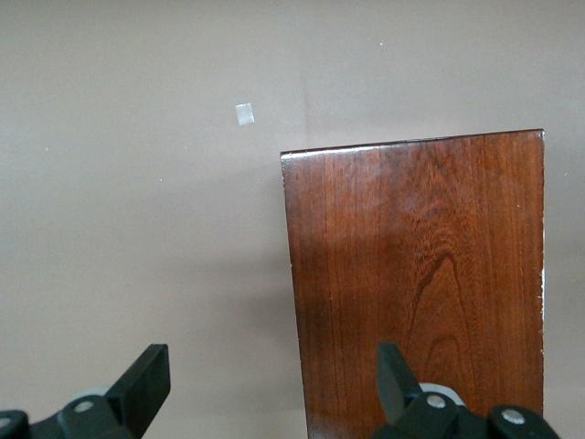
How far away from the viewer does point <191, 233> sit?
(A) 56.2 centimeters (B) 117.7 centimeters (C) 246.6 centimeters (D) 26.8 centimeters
A

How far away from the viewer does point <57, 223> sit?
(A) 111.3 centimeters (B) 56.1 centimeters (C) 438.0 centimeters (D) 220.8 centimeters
B

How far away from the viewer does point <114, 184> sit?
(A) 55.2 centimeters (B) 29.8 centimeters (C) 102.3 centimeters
A

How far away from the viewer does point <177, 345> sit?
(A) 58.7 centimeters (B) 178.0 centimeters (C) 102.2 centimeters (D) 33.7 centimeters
A

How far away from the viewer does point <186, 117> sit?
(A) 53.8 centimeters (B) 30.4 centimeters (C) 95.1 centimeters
A

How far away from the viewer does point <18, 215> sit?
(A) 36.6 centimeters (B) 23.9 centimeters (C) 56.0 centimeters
C

